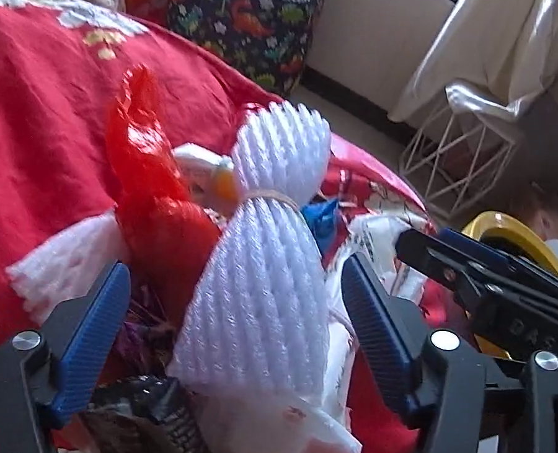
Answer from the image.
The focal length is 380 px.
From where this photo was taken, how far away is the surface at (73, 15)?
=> 354 mm.
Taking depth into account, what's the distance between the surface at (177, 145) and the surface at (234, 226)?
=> 171 mm.
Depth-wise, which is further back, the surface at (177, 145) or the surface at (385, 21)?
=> The surface at (385, 21).
